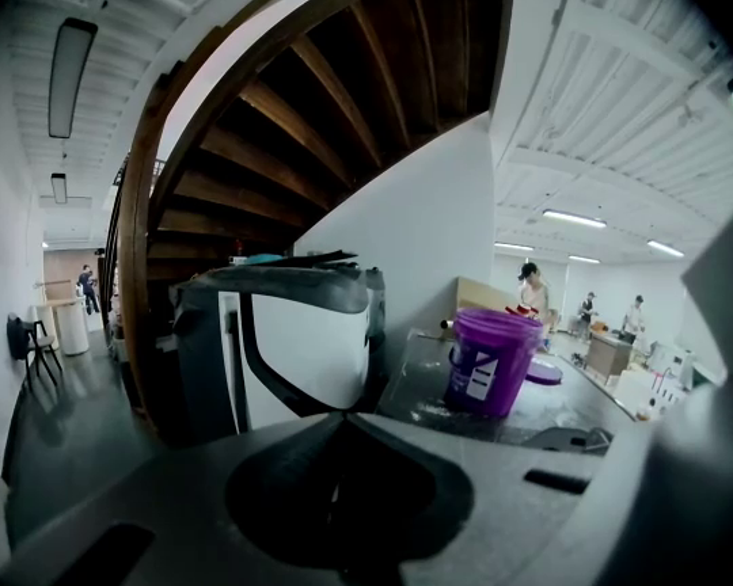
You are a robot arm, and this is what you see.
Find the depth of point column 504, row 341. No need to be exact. 28cm
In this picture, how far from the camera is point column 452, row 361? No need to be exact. 36cm
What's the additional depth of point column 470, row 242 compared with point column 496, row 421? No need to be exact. 123cm
